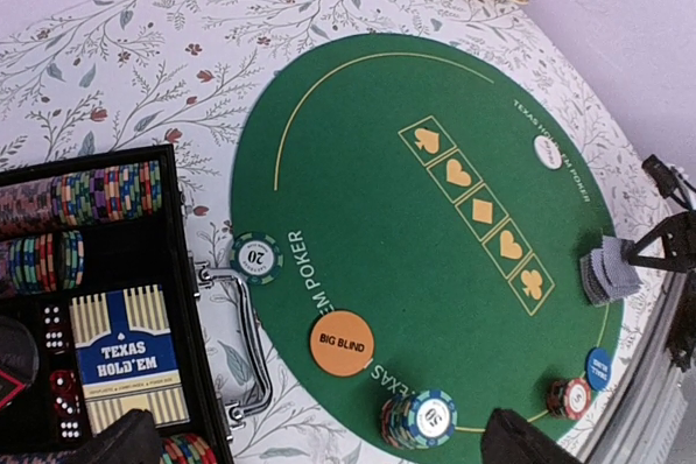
Tell me whether the green chip at column 257, row 257 is left or right of the end effector.
left
Quick one: fingertip distance to the metal handle at column 208, row 274? Report lengths in m.
0.184
What's the forward offset of the black case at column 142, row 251 from the fingertips along the tool axis? Report lengths in m.
0.163
Is the orange disc on the gripper's right or left side?
right
Relative to my gripper, is the black case on the left or the right?
left
Tell me whether the jaws would still fall short of the green chip at column 257, row 257 once pushed 0.1 metres along their axis.
yes
